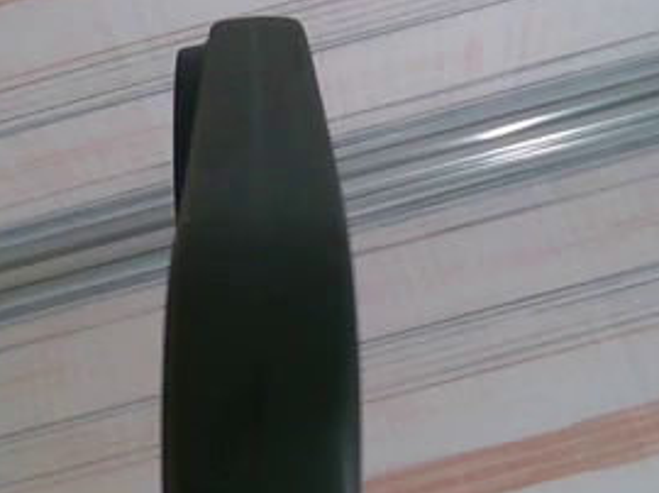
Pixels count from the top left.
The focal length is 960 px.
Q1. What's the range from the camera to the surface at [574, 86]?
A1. 0.785 m

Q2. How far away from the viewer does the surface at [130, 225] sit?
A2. 0.778 m

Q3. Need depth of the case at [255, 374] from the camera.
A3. 0.066 m

